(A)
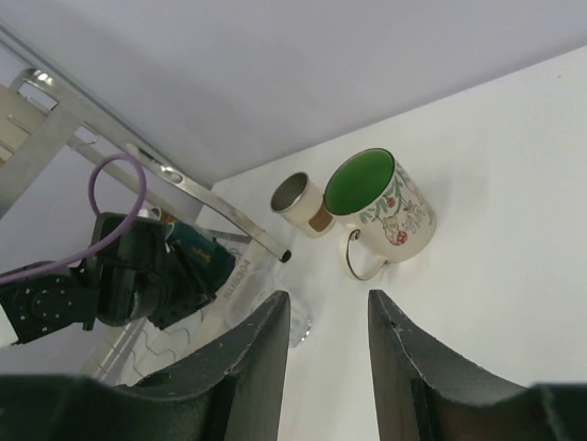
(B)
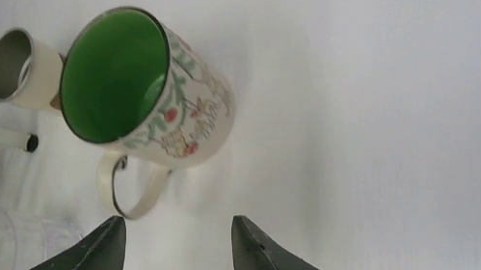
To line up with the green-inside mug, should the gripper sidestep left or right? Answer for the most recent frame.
left
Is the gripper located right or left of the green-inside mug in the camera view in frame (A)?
left
